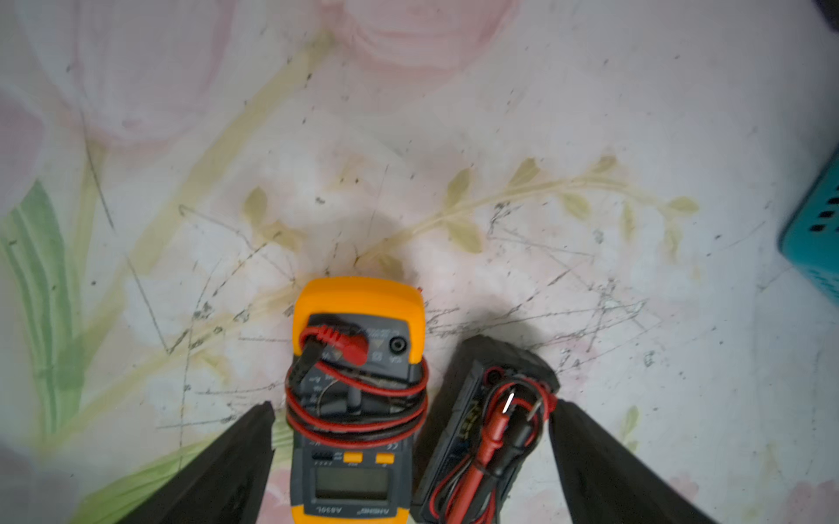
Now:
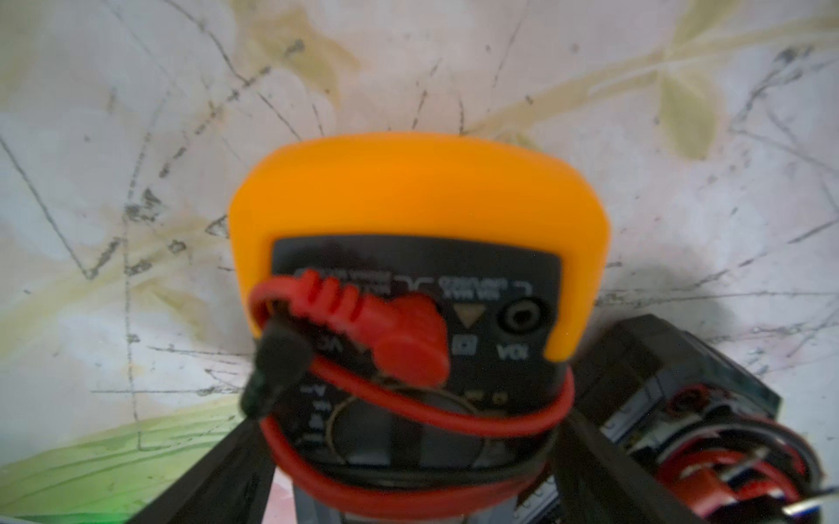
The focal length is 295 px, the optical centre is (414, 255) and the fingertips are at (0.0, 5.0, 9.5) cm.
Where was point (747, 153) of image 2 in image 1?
[501, 246]
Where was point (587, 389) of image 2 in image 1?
[451, 384]
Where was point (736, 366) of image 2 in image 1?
[526, 355]
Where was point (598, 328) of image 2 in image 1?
[457, 346]
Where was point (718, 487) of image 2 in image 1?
[501, 416]
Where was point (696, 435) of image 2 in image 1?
[497, 394]
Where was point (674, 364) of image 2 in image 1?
[481, 357]
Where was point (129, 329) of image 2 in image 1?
[185, 382]
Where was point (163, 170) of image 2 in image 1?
[214, 293]
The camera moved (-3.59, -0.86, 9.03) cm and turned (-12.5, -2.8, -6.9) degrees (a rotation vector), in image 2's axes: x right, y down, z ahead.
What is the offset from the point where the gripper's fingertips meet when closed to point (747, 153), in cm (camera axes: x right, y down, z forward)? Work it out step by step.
Match in image 1: (501, 246)
Lens distortion: small
Corrected for the turn = (501, 246) rotated by (12.5, 2.8, 6.9) degrees = (524, 192)
Shift in x = 524 - 747 = -223 px
Pixels from centre = 524 - 414 = 110 px
Depth = (focal length * move right - pixels from centre * move ahead) / shift = (295 * (-3.59) - 110 * 9.03) / (-223) = (-1059.05 - 993.3) / (-223) = -2052.35 / (-223) = 9.2 cm
Right of the camera: about 10.4 cm
Down from the camera: about -3.0 cm
Offset = (right, down, depth) - fingertips = (10.4, -3.0, 9.2) - (0.0, 5.0, 9.5) = (10.4, -8.0, -0.3) cm
If I closed now, would that point be between the fingertips? no
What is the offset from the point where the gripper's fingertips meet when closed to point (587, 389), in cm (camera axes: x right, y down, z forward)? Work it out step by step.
Match in image 1: (451, 384)
Lens distortion: small
Corrected for the turn = (451, 384) rotated by (12.5, 2.8, 6.9) degrees = (452, 318)
Shift in x = 452 - 587 = -135 px
Pixels from centre = 452 - 414 = 38 px
Depth = (focal length * move right - pixels from centre * move ahead) / shift = (295 * (-3.59) - 38 * 9.03) / (-135) = (-1059.05 - 343.14) / (-135) = -1402.19 / (-135) = 10.4 cm
Right of the camera: about 6.1 cm
Down from the camera: about 4.5 cm
Offset = (right, down, depth) - fingertips = (6.1, 4.5, 10.4) - (0.0, 5.0, 9.5) = (6.1, -0.5, 0.9) cm
If I closed now, would that point be between the fingertips? no
